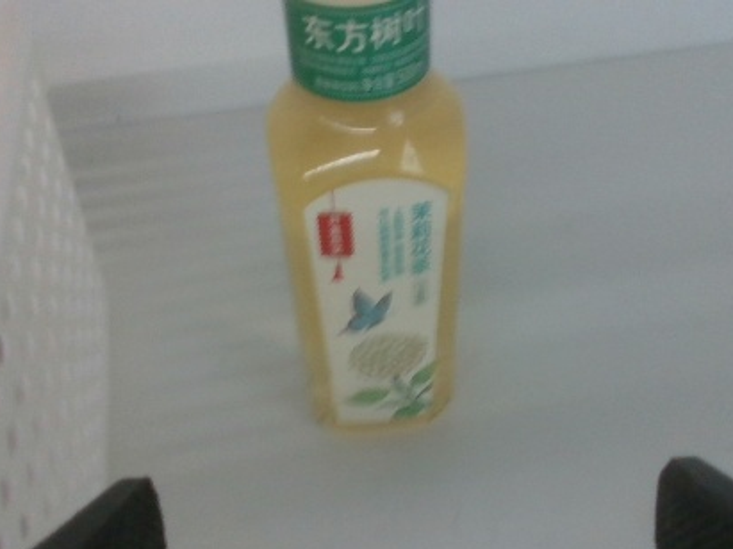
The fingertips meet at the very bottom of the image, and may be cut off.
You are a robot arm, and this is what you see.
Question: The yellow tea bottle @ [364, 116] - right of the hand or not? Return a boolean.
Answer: false

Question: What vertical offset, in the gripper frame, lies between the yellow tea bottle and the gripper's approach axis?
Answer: 0.044m up

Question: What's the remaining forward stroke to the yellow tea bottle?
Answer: about 0.134m

